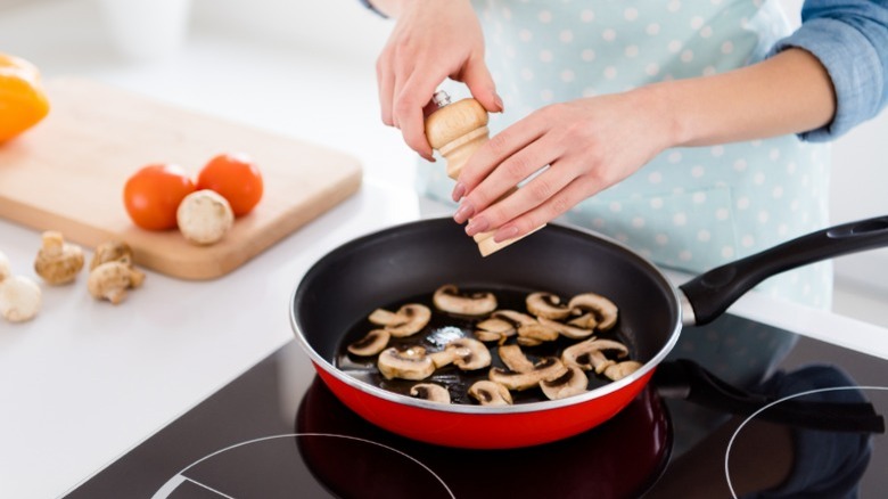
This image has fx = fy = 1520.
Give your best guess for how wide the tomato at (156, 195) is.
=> Approx. 6.0 cm
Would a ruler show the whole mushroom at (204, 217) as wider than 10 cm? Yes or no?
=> No
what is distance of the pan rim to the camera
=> Approx. 98.0 cm
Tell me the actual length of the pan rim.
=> Approx. 25.3 cm
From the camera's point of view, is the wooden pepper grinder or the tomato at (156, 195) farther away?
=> The tomato
